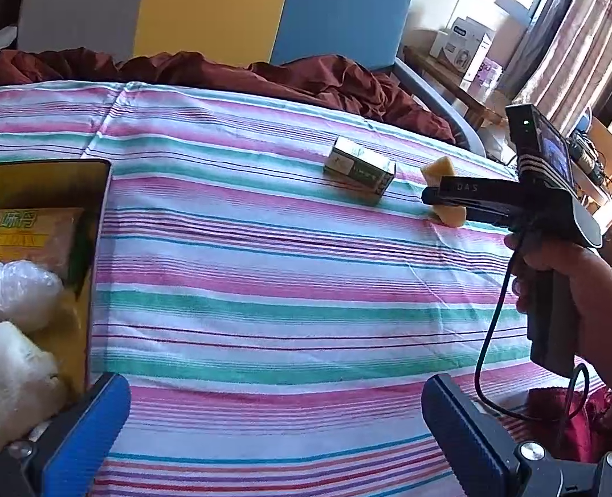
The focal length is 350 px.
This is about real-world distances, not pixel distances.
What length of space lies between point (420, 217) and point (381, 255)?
4.03 inches

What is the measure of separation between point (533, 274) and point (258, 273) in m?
0.22

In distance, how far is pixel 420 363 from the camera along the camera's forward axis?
23.7 centimetres

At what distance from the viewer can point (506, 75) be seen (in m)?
1.35

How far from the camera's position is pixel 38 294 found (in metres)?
0.14

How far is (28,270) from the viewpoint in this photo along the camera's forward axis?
145 millimetres

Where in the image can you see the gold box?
(95, 227)

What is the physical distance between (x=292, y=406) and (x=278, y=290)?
0.08m

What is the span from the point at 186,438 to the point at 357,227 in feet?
0.76

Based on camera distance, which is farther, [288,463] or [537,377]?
[537,377]

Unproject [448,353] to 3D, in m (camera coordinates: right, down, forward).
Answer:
(0.115, 0.081, 0.253)

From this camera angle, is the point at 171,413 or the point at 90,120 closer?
the point at 171,413

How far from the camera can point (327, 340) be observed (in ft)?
0.74

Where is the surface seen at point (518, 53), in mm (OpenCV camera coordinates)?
(1036, -944, 1257)

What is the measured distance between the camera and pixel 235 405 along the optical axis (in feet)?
0.57

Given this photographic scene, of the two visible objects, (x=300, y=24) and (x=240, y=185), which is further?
(x=300, y=24)

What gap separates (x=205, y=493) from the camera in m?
0.14

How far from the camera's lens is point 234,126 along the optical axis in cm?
37.2
